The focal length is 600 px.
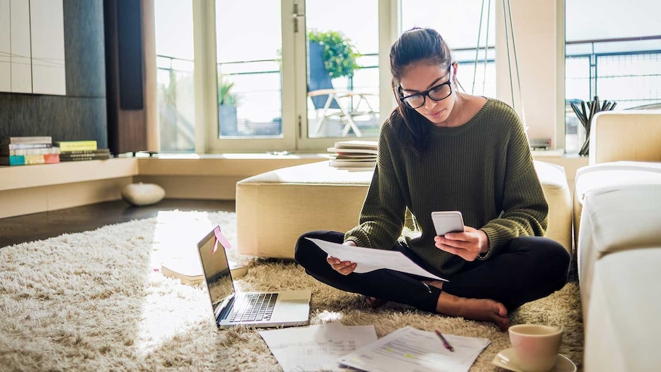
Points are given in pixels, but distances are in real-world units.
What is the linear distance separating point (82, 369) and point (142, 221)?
2306 mm

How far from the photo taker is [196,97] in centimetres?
530

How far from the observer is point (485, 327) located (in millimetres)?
1612

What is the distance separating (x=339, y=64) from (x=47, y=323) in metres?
3.62

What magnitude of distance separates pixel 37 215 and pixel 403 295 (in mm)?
3244

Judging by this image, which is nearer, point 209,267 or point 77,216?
point 209,267

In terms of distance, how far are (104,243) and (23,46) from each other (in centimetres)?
178

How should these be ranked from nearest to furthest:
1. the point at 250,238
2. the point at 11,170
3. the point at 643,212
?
the point at 643,212
the point at 250,238
the point at 11,170

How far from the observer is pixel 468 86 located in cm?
465

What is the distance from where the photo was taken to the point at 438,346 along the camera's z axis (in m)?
1.45

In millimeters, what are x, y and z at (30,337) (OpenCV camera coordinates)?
(-826, 417, 1650)

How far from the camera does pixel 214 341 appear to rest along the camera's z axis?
5.16ft

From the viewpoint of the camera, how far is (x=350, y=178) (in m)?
2.47

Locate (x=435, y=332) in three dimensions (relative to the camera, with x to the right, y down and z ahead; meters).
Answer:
(0.26, 0.37, 1.50)

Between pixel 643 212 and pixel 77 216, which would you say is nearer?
pixel 643 212

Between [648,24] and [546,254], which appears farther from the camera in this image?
[648,24]

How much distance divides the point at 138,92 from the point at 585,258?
163 inches

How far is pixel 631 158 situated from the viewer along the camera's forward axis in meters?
2.58

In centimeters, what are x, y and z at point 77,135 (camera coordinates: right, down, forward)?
(-193, -38, 457)

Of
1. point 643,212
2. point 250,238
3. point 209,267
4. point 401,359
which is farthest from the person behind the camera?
point 250,238

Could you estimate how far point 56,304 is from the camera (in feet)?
6.44

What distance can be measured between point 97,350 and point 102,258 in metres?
1.17

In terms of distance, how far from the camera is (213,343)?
156cm
